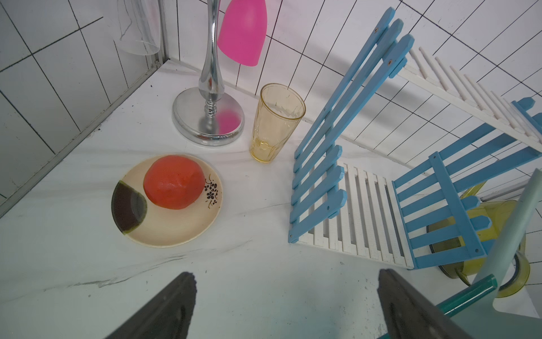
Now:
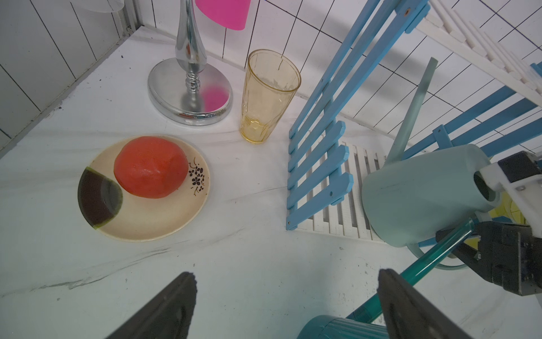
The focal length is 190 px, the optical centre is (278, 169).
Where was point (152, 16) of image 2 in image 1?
[177, 51]
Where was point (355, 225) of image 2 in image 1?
[354, 242]
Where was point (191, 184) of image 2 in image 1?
[206, 198]
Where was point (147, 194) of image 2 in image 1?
[170, 205]
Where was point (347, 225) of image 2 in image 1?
[346, 241]
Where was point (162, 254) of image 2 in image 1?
[179, 260]
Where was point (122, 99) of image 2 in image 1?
[150, 122]
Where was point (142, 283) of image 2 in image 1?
[161, 285]
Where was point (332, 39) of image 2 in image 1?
[334, 73]
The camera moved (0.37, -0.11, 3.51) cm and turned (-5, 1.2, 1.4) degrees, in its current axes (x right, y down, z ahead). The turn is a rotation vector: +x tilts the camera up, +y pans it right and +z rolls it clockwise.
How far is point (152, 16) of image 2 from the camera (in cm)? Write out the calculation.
Same point in image 1: (177, 51)
Lens distortion: small, but non-square pixels can throw off triangulation
Estimated depth ≈ 41.6 cm
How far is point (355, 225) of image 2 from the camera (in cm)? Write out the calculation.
Same point in image 1: (354, 242)
Lens distortion: small
Without the rotation = (354, 242) rotated by (5, -1.2, -1.4) degrees = (349, 221)
Parallax in x = 349 - 355 = -6 px, too small to triangulate
Estimated depth ≈ 37.9 cm
